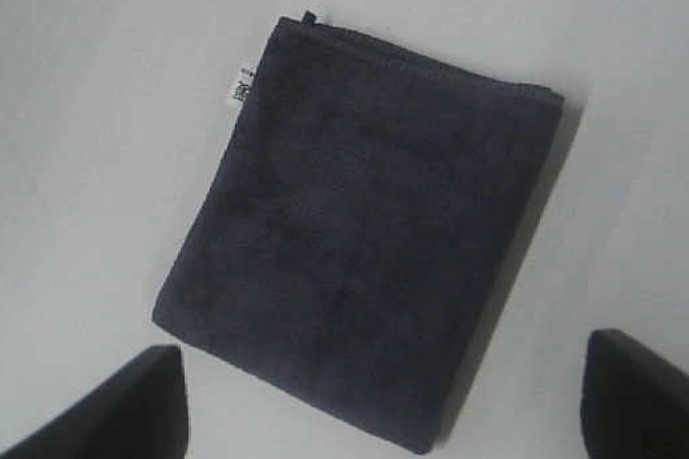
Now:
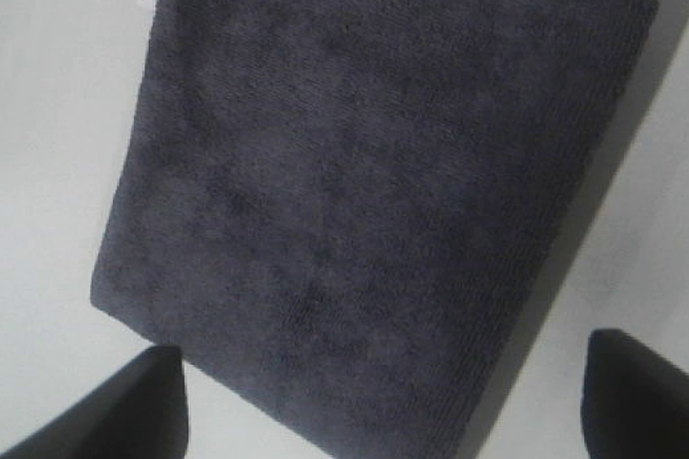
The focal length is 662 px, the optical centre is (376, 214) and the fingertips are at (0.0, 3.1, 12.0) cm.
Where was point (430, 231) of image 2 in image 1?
[431, 241]
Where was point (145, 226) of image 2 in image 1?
[212, 253]
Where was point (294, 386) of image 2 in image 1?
[324, 366]
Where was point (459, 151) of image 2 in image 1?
[450, 191]
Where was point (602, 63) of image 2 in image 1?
[534, 138]
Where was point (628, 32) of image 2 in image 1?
[548, 122]
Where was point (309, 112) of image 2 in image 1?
[348, 171]
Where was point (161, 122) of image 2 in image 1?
[236, 178]
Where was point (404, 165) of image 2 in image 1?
[413, 201]
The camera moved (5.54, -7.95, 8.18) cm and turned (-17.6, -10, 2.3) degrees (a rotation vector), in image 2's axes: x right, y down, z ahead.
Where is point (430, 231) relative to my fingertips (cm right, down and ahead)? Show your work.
In image 1: (431, 241)
Lens distortion: small
Corrected for the turn = (431, 241) rotated by (17.6, 10, -2.3) degrees = (552, 25)
Shift in y = 25 - 231 = -206 px
Pixels from centre = 25 - 214 = -189 px
Depth = (focal length * move down - pixels from centre * move ahead) / shift = (662 * (-7.95) - (-189) * 8.18) / (-206) = (-5262.9 - (-1546.02)) / (-206) = -3716.88 / (-206) = 18.0 cm
Right of the camera = (x - centre x) * depth / focal length = (430 - 376) * 18.0 / 662 = 1.5 cm
Down from the camera = (y - centre y) * depth / focal length = (231 - 214) * 18.0 / 662 = 0.5 cm
Offset = (right, down, depth) - fingertips = (1.5, 0.5, 18.0) - (0.0, 3.1, 12.0) = (1.5, -2.6, 6.0) cm
Is that point where the fingertips would close? no
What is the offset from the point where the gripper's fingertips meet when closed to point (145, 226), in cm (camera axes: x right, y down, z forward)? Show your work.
In image 1: (212, 253)
Lens distortion: small
Corrected for the turn = (212, 253) rotated by (17.6, 10, -2.3) degrees = (326, 52)
Shift in x = 326 - 145 = 181 px
Pixels from centre = 326 - 376 = -50 px
Depth = (focal length * move right - pixels from centre * move ahead) / shift = (662 * 5.54 - (-50) * 8.18) / 181 = (3667.48 - (-409)) / 181 = 4076.48 / 181 = 22.5 cm
Right of the camera = (x - centre x) * depth / focal length = (145 - 376) * 22.5 / 662 = -7.9 cm
Down from the camera = (y - centre y) * depth / focal length = (226 - 214) * 22.5 / 662 = 0.4 cm
Offset = (right, down, depth) - fingertips = (-7.9, 0.4, 22.5) - (0.0, 3.1, 12.0) = (-7.9, -2.7, 10.5) cm
Is that point where the fingertips would close? no
